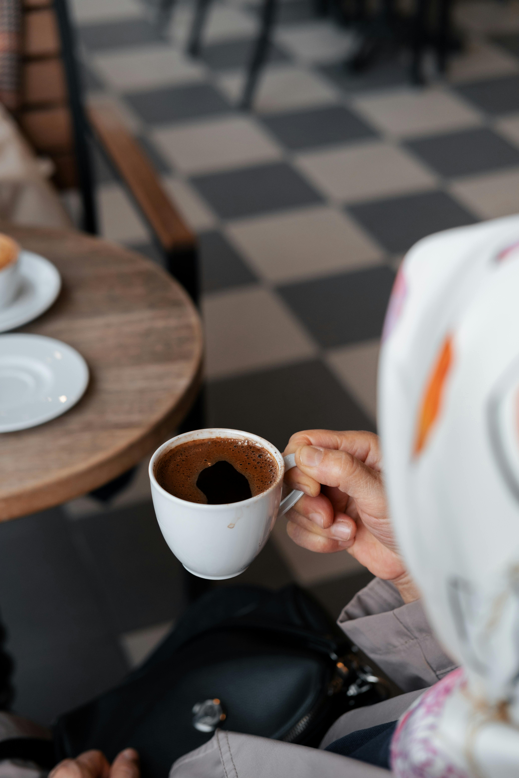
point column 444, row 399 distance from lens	49 centimeters
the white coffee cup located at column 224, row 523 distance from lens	63 centimeters
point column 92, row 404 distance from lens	89 centimeters
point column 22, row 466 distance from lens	84 centimeters
